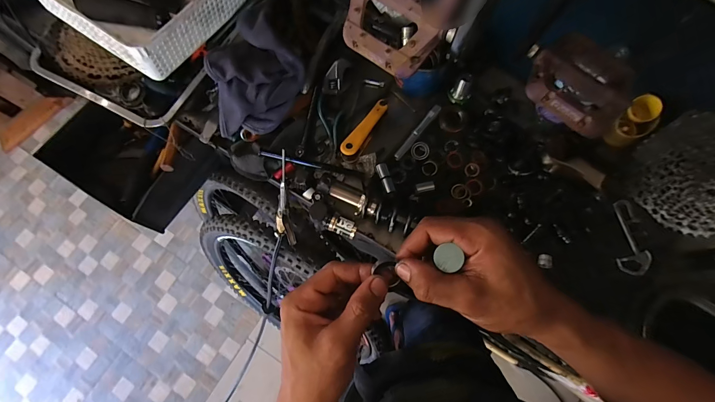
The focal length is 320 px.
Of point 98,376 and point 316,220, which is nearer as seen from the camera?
point 316,220

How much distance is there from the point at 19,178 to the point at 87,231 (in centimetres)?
41.4

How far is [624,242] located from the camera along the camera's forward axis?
0.54 m

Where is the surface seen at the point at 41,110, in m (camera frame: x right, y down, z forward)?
(-1.487, -0.428, 1.509)

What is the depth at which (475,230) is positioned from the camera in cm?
24.3

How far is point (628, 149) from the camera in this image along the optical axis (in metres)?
0.54

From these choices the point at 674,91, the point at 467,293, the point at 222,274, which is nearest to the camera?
the point at 467,293

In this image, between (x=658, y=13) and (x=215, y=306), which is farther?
(x=215, y=306)

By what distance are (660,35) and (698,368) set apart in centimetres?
41.7

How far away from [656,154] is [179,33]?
0.77m

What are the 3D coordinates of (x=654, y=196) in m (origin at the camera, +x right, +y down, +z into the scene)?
(0.494, -0.008, 0.534)

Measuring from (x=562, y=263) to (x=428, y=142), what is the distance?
11.85 inches

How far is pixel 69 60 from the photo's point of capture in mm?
535

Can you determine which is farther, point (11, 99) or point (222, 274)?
point (11, 99)

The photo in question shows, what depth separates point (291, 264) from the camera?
2.433 feet

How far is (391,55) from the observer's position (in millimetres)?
287

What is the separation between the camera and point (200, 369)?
1.27 meters

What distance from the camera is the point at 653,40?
1.450 feet

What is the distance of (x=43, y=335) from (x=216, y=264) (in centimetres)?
85.3

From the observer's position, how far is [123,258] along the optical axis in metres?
1.38

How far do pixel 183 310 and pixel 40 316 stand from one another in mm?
571

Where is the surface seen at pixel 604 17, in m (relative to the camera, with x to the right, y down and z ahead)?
(0.332, -0.246, 0.431)

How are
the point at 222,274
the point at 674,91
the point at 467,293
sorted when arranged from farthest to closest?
the point at 222,274 → the point at 674,91 → the point at 467,293
